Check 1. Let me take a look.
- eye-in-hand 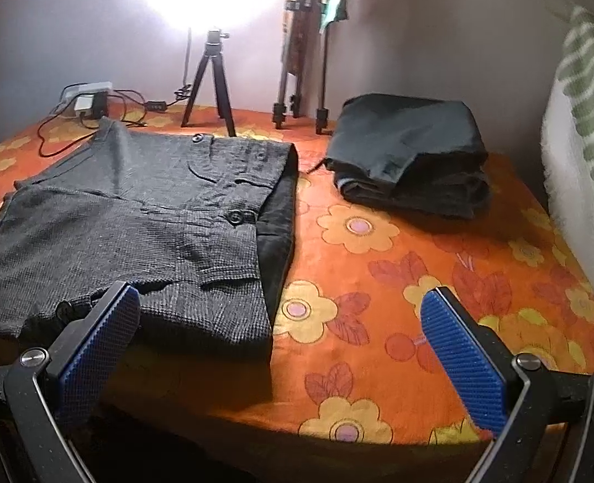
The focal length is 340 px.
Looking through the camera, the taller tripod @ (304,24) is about 56.7 cm away.
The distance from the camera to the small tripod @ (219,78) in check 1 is 56.3 cm.
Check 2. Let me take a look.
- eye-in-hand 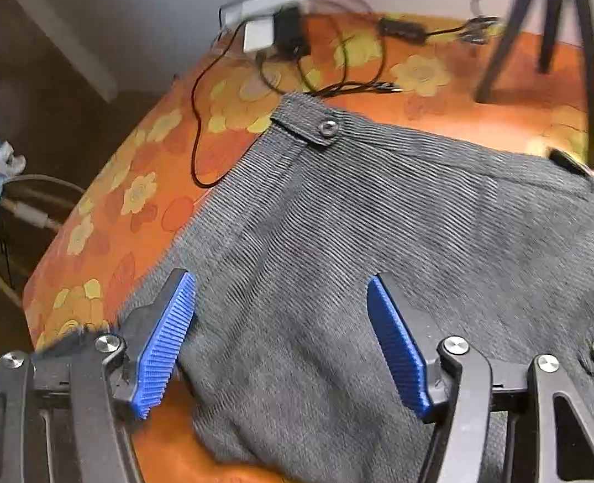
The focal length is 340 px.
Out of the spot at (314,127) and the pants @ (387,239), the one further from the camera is the spot at (314,127).
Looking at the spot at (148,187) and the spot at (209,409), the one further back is the spot at (148,187).
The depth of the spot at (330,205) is 25.3 cm.
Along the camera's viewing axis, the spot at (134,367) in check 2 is 7.3 cm out.
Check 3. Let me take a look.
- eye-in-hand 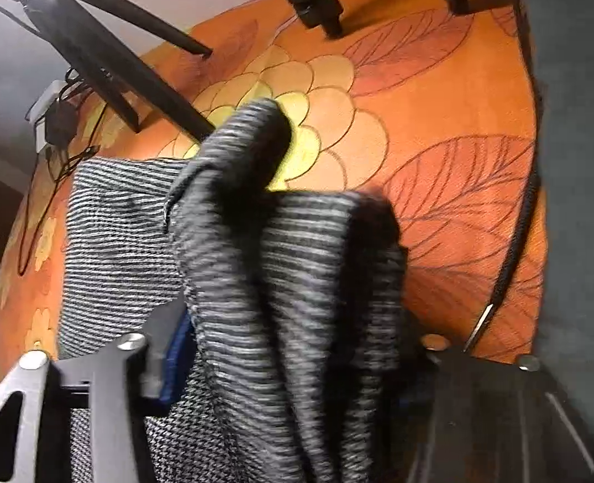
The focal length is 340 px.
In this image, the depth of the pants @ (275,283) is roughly 8.1 cm.
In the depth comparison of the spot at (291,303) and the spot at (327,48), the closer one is the spot at (291,303).
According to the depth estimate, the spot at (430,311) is 11.6 cm from the camera.
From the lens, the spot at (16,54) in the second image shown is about 95.1 cm away.
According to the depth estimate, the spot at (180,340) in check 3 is 8.6 cm from the camera.
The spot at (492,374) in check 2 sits 7.2 cm from the camera.
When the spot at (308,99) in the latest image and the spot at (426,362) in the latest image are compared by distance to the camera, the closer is the spot at (426,362) in the latest image.
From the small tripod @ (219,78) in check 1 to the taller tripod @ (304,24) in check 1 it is 19.9 cm.
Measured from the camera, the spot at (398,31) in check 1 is 58.9 cm away.
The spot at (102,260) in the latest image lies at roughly 13.0 cm from the camera.
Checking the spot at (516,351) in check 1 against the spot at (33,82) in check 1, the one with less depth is the spot at (516,351) in check 1.
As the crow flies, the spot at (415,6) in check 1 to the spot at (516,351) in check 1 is 64.2 cm.
